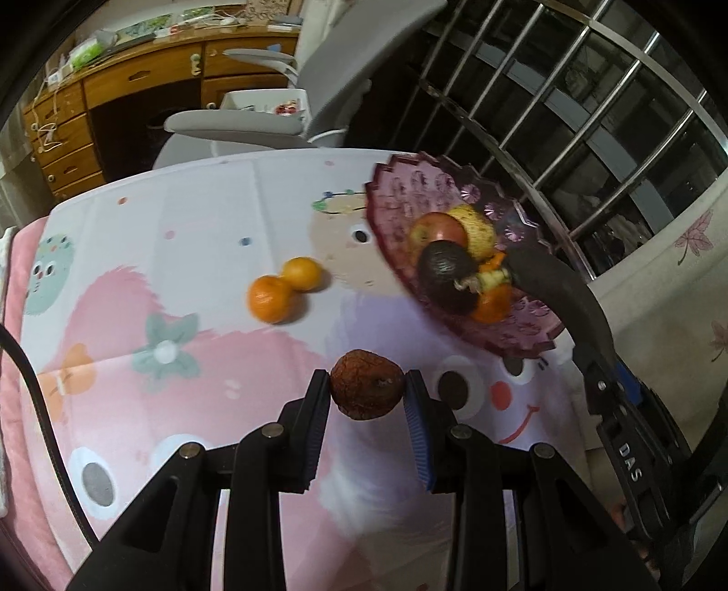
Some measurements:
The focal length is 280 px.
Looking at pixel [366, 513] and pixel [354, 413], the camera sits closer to pixel [354, 413].
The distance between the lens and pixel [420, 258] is 23cm.
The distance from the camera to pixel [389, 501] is 20cm.
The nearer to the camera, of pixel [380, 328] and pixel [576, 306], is pixel [576, 306].
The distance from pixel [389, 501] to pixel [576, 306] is 21cm.
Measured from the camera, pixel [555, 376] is 31cm away.
